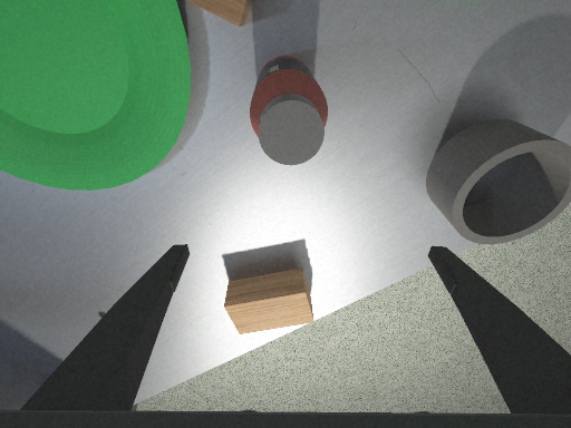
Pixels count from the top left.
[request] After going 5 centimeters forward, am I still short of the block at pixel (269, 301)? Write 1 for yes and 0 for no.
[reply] 1
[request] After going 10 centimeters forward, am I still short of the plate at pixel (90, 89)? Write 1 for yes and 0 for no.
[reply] 1
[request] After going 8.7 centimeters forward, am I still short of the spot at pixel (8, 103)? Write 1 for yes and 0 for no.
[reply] 1
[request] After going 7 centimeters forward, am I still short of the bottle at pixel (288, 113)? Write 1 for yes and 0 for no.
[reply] 0
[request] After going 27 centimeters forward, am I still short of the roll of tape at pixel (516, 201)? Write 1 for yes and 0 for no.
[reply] 0
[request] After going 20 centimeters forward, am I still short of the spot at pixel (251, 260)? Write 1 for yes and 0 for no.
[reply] 0
